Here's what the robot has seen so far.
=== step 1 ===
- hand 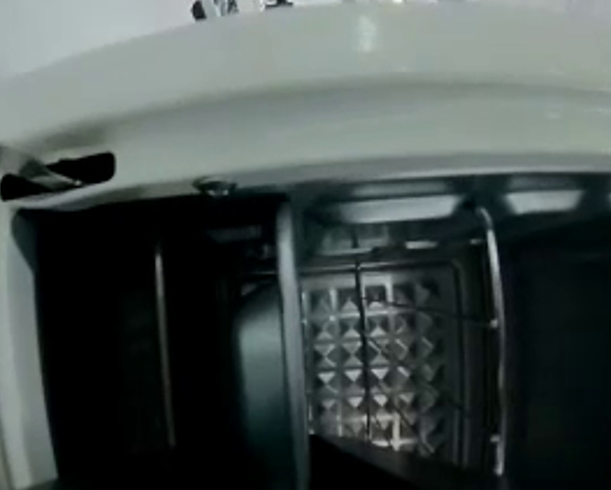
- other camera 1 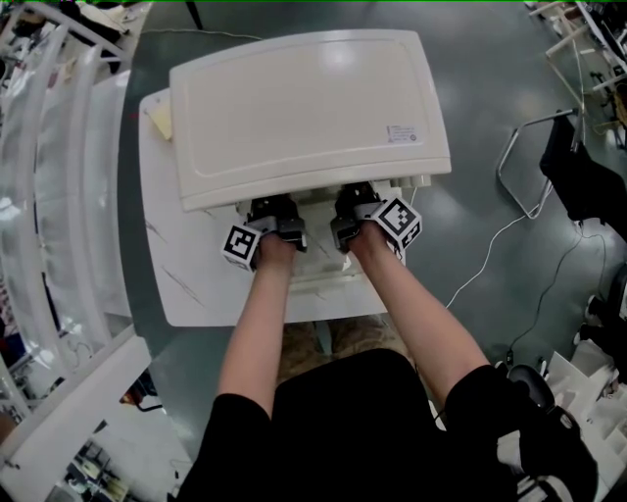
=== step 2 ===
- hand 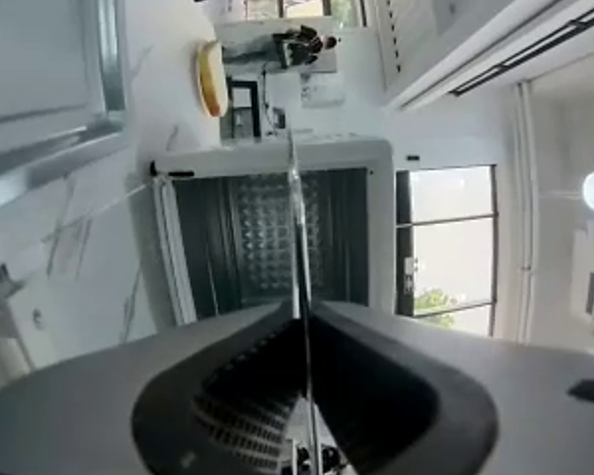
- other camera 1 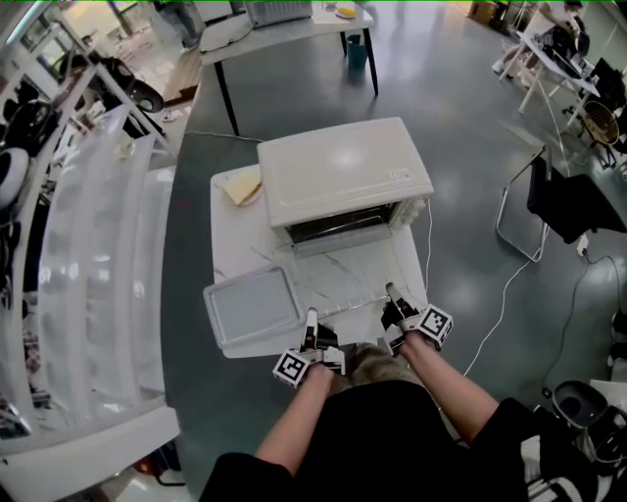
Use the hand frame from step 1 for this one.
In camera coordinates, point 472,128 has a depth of 3 in.
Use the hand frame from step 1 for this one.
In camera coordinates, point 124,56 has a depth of 2 in.
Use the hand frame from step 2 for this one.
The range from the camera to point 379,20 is 155 in.
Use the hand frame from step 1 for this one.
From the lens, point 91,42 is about 6 in away.
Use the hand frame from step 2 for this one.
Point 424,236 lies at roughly 193 in from the camera.
